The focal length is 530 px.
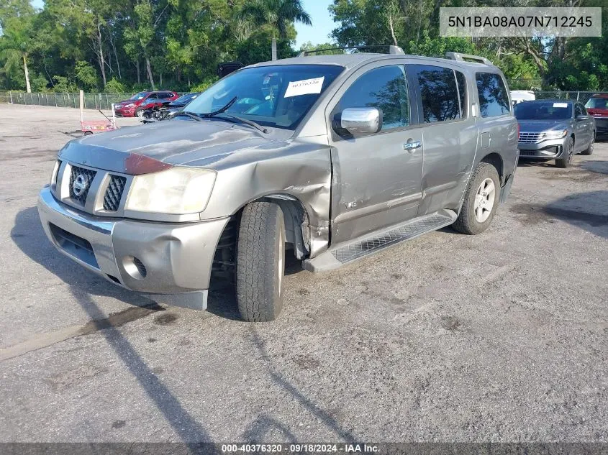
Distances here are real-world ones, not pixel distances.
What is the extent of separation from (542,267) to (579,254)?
69 centimetres

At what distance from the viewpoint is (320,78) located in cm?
416

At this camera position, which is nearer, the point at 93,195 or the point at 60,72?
the point at 93,195

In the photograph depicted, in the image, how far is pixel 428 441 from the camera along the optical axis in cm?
253

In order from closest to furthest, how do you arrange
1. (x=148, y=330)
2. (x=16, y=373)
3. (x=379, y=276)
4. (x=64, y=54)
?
(x=16, y=373), (x=148, y=330), (x=379, y=276), (x=64, y=54)

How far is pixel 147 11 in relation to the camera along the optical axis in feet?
171

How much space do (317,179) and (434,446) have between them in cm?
191

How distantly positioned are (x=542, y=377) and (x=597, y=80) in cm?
3096

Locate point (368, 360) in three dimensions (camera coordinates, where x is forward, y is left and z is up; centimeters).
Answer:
(325, -40, -82)

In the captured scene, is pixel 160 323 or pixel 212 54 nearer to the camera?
pixel 160 323

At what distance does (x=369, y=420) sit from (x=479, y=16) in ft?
122

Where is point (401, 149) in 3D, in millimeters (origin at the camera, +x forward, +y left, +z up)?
(4406, -811, 648)

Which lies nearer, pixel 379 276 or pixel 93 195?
pixel 93 195

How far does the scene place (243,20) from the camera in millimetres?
36375

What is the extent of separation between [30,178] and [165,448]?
8.17 meters

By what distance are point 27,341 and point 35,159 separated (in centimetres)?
969

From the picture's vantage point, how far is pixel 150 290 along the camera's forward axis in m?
3.27

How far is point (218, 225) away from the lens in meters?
3.19

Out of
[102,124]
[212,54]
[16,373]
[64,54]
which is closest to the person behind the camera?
[16,373]

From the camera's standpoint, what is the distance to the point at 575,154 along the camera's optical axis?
1356cm

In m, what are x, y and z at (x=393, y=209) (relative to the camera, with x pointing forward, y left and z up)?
(4.52, -0.77, 0.15)

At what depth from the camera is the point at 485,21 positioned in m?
34.4

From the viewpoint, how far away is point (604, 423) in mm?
2668
